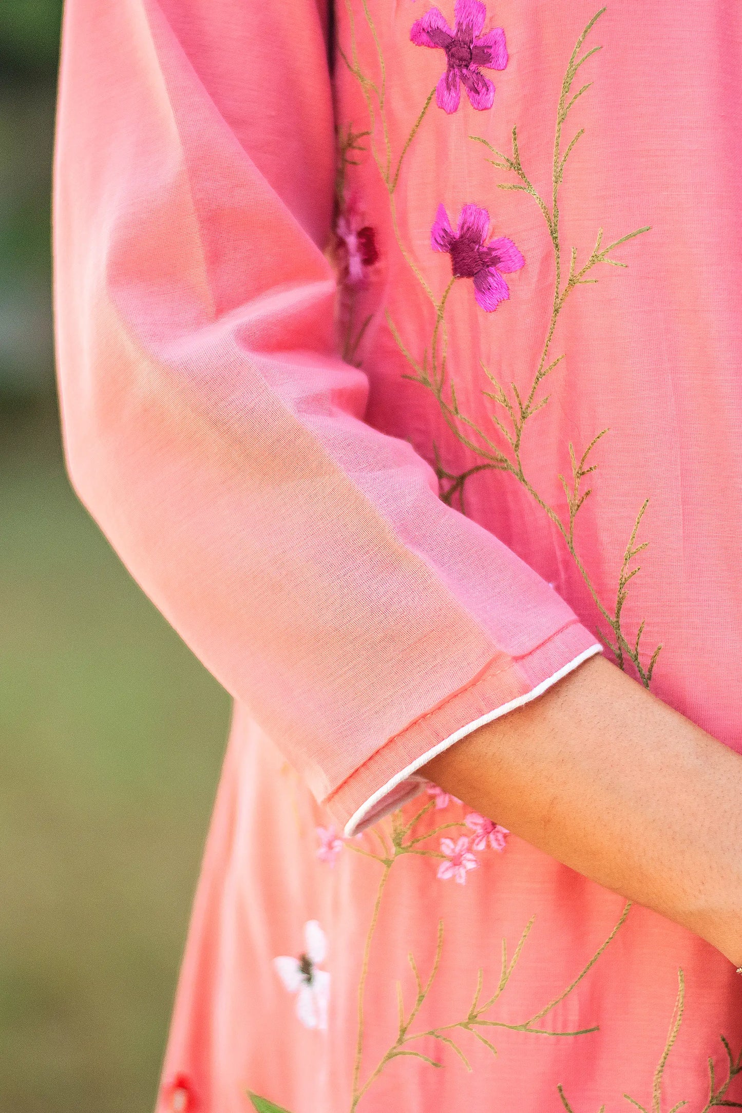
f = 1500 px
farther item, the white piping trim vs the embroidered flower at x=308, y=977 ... The embroidered flower.
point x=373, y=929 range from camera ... 25.6 inches.
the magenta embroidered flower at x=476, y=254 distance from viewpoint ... 25.2 inches.
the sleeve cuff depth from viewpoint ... 22.1 inches.
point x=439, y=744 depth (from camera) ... 22.0 inches.
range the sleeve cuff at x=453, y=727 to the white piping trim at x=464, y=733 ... 0.2 inches.
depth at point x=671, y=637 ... 24.1 inches.
